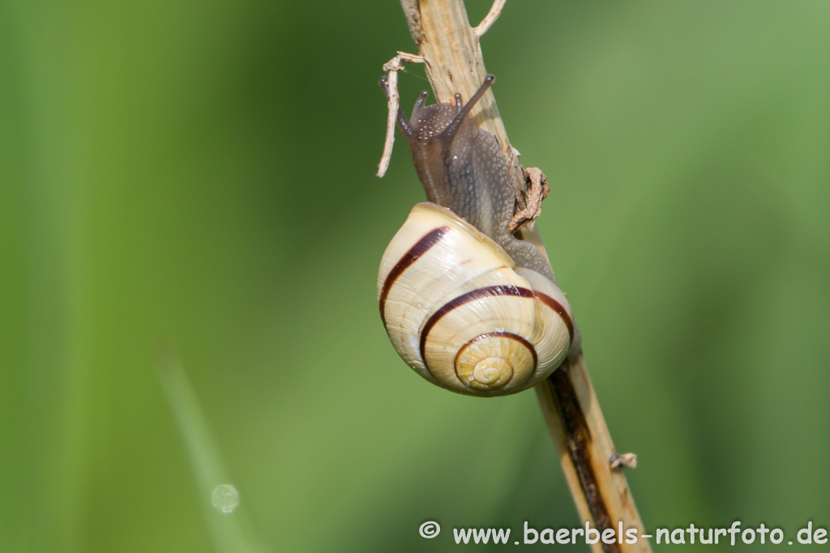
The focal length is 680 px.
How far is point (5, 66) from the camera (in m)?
0.062
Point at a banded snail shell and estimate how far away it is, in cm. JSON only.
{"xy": [469, 308], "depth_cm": 6.4}
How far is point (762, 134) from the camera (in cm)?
8.5
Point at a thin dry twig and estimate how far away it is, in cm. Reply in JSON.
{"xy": [392, 102], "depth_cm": 6.2}
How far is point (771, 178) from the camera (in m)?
0.087
